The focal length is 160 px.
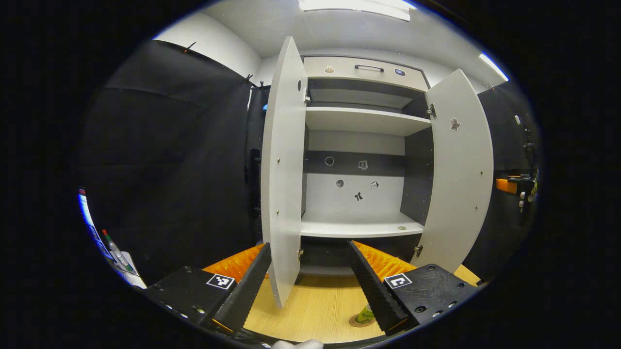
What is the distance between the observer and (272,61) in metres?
1.399

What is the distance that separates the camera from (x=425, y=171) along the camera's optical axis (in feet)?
1.547

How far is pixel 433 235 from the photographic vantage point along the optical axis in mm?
350

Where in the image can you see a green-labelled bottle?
(365,315)

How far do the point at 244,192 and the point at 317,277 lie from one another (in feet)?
2.548

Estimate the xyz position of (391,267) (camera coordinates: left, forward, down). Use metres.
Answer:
(-0.062, 0.086, 0.079)

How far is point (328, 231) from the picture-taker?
46.0 cm

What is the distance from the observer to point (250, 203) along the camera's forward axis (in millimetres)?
1068

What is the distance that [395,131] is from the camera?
0.583 meters

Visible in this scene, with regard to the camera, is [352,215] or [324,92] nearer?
[324,92]

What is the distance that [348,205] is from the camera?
692mm

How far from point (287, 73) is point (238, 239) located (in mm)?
1110

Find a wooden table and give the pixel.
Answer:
(315, 306)

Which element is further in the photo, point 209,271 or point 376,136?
point 376,136

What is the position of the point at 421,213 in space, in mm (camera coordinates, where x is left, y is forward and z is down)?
(-430, 470, 161)

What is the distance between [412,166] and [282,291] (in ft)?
2.303

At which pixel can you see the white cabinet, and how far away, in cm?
(359, 121), 52.3 cm

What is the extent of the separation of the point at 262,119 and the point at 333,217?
35.18 inches

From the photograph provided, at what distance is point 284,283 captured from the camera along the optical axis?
26.7 cm

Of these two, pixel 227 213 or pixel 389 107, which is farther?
pixel 227 213

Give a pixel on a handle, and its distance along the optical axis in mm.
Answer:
(369, 68), 391 mm
